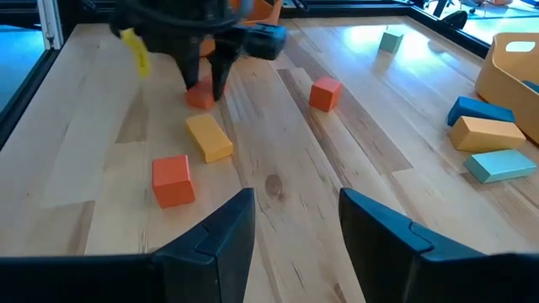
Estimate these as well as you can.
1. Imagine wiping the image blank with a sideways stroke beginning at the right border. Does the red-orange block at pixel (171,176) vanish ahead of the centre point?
no
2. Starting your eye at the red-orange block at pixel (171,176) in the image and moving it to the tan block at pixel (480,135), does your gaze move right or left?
right
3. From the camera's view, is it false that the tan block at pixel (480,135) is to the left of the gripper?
yes
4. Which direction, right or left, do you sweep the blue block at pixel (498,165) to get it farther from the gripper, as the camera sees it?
right
